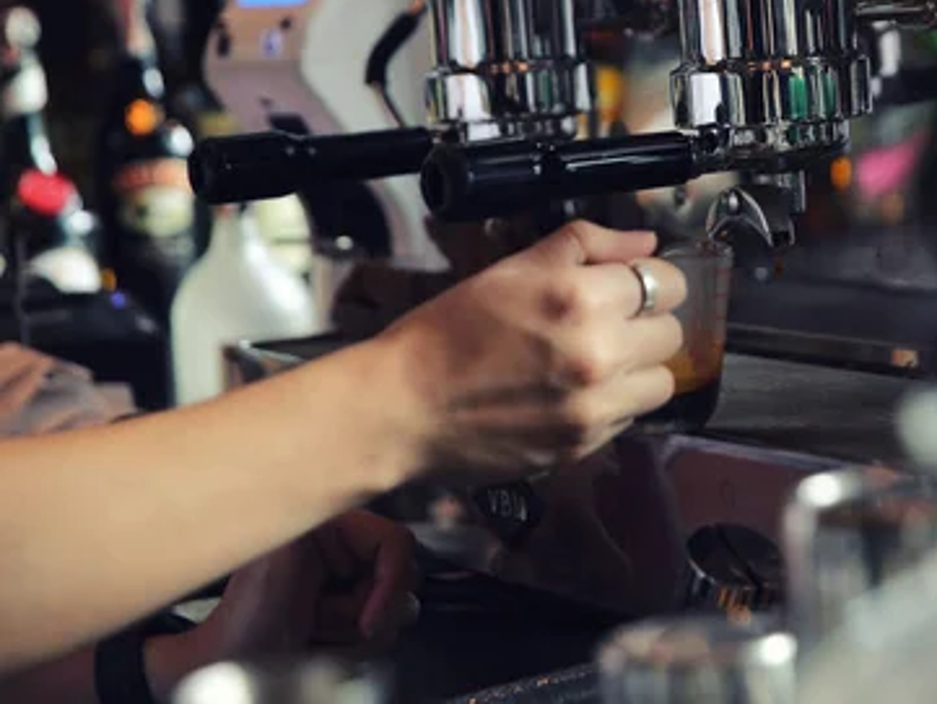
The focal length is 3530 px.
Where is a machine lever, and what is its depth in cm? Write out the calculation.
Pixel: (551, 172)
Endpoints: (421, 185), (702, 154)
Size in pixels = sqrt((702 - 421)^2 + (185 - 154)^2) = 283 px
True size: about 12.5 cm
Depth = focal length * true size / size in pixels = 3530 * 12.5 / 283 = 155.9 cm
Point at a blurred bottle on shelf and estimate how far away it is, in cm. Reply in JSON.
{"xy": [144, 162], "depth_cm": 293.0}
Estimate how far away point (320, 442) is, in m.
1.525
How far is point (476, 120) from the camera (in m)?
1.796
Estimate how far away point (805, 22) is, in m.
1.638
